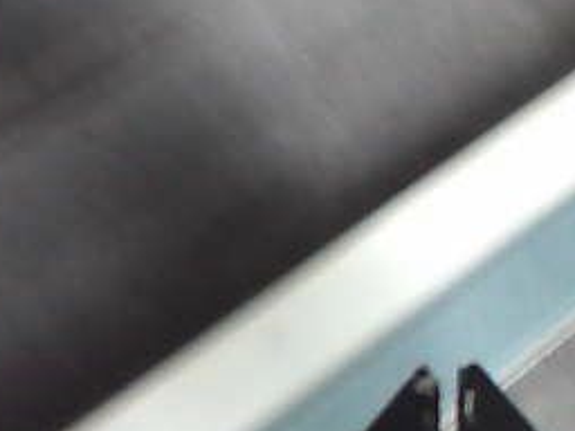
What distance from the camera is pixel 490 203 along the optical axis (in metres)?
0.206

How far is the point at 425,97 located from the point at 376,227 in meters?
0.063

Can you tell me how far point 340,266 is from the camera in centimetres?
20.2

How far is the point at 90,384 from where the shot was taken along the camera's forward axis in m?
0.233

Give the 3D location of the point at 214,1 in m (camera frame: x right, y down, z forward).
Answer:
(-0.018, -0.054, 0.258)

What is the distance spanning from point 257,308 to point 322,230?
0.050m

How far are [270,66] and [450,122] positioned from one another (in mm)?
47

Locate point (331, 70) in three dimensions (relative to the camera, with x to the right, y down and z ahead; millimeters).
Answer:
(11, -36, 255)

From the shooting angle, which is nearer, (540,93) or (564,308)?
(564,308)

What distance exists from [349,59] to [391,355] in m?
0.089

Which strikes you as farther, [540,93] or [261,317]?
[540,93]

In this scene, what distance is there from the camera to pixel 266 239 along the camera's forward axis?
244 mm

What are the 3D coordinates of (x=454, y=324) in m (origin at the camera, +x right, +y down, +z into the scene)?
(0.033, 0.022, 0.199)

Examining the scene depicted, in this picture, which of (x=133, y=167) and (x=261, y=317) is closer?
(x=261, y=317)

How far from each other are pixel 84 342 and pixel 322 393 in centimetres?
6.5

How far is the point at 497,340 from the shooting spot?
0.198m

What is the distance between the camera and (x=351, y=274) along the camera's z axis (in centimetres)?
20.1

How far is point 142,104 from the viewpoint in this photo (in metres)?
0.250

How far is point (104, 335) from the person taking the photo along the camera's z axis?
0.236m

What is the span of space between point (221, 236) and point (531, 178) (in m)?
0.075

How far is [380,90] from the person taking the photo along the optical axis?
0.255 meters
